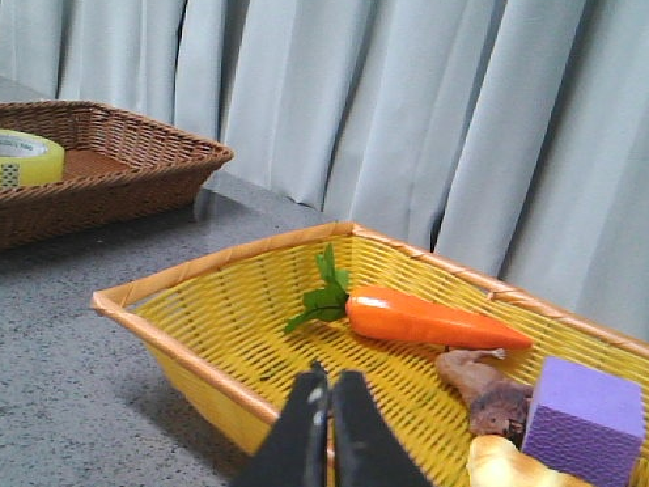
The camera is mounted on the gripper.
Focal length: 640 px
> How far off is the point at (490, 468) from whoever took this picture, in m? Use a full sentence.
Along the camera's viewing axis, the point at (490, 468) is 0.356 metres out.
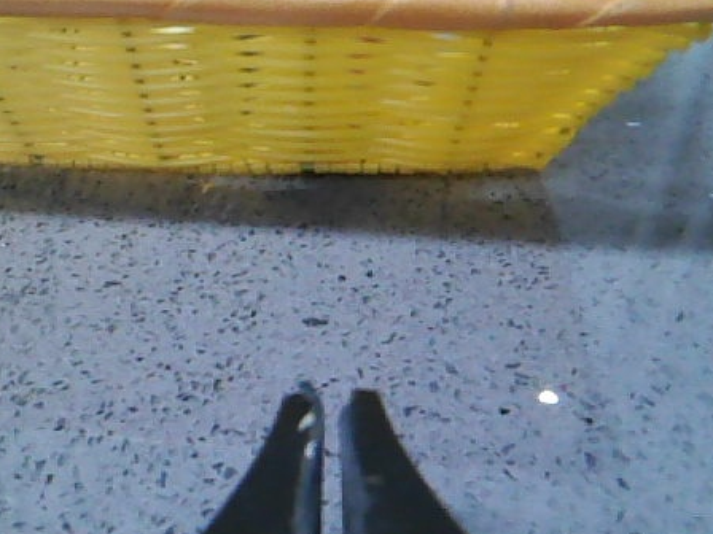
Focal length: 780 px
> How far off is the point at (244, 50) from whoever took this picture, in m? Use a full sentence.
Along the camera's viewing axis, the point at (244, 50) is 0.175 metres out.
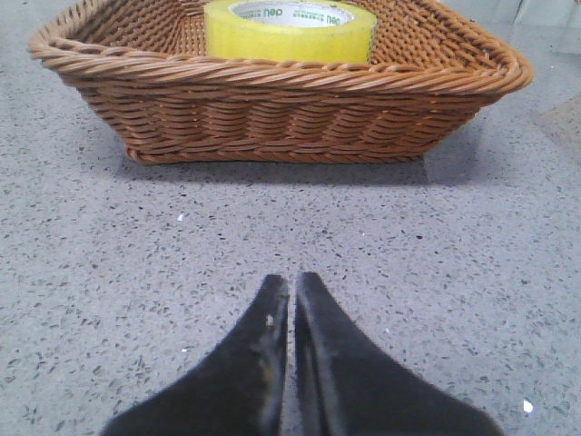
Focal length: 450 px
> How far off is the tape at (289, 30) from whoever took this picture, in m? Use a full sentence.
Along the camera's viewing axis, the tape at (289, 30) is 0.251 metres out.
